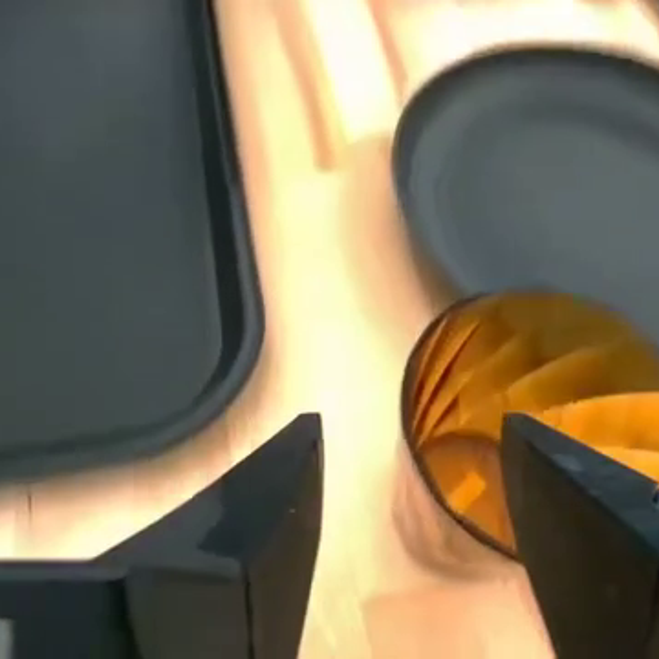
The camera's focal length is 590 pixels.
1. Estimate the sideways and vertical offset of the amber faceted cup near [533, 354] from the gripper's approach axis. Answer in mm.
Right by 47 millimetres, down by 21 millimetres.
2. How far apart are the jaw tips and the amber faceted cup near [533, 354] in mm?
103 millimetres.
